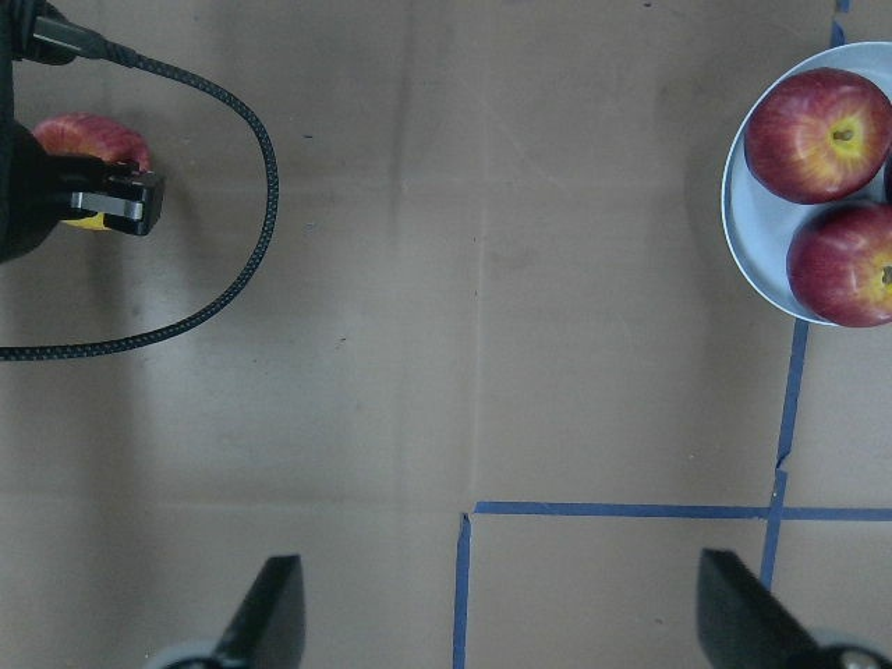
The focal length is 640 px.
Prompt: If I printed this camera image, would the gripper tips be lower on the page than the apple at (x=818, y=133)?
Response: Yes.

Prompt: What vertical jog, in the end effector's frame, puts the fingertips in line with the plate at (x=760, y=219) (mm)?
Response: The TCP, moving up or down in gripper coordinates to center on the plate at (x=760, y=219), needs to go 110 mm up.

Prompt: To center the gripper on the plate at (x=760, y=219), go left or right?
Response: The answer is right.

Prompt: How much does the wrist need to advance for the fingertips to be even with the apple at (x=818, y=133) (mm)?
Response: 221 mm along the approach axis.

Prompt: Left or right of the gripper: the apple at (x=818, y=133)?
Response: My answer: right.

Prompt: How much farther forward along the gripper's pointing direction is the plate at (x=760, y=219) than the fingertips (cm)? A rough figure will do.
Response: Roughly 29 cm ahead of the tips.

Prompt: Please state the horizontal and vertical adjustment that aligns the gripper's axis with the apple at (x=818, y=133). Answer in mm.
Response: You'd move 199 mm to the right and 154 mm up.

